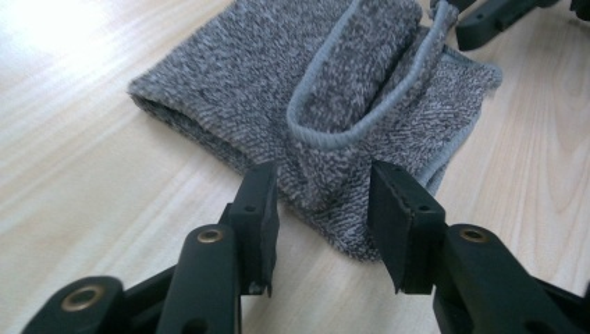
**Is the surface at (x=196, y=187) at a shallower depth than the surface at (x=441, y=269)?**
no

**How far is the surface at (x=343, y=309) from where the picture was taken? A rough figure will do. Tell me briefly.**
Roughly 113 millimetres.

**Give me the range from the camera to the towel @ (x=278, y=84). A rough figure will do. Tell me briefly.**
Close to 126 millimetres.

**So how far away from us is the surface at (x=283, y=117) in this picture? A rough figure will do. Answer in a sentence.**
The surface at (x=283, y=117) sits about 115 millimetres away.

